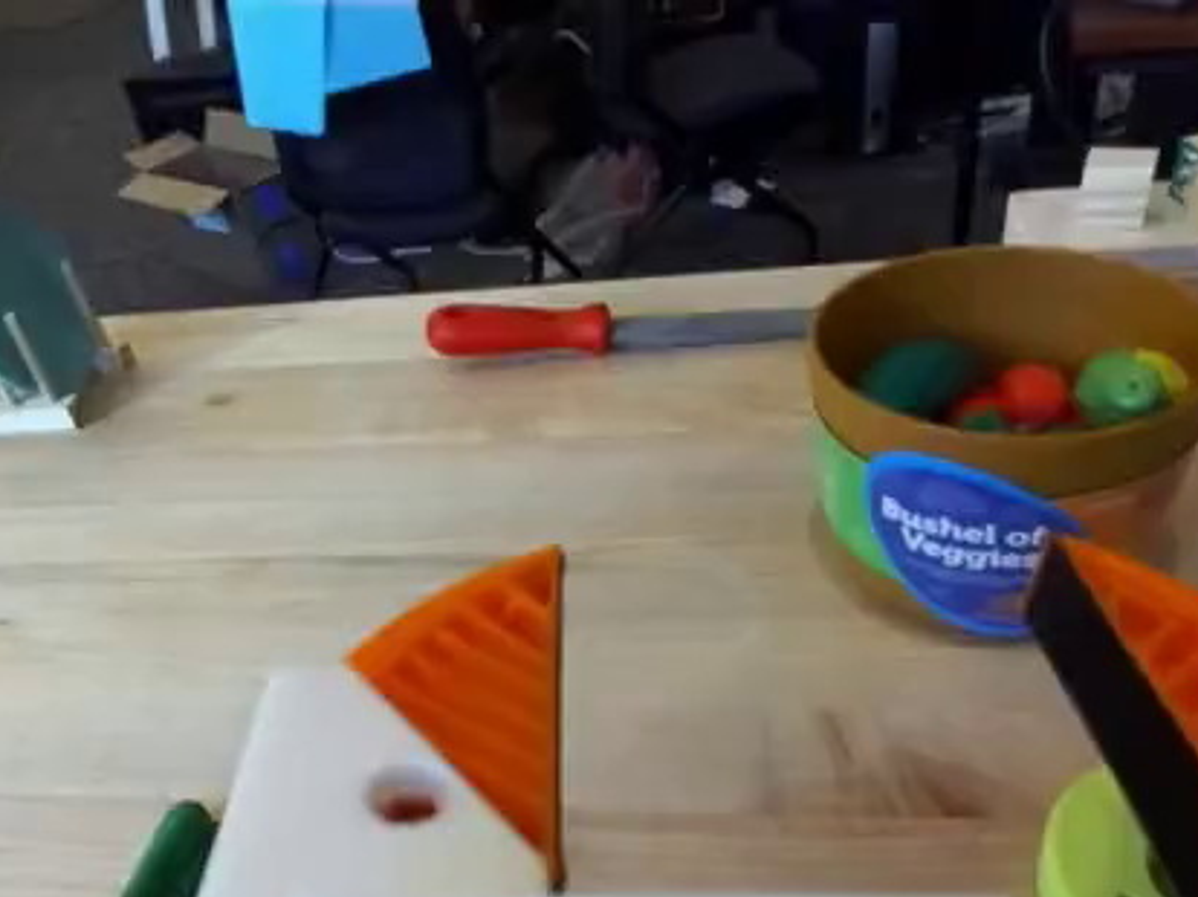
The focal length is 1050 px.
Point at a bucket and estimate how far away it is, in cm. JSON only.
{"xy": [941, 496], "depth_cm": 34.6}
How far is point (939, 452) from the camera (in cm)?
33.5
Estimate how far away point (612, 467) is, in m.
0.51
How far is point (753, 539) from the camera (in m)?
0.46
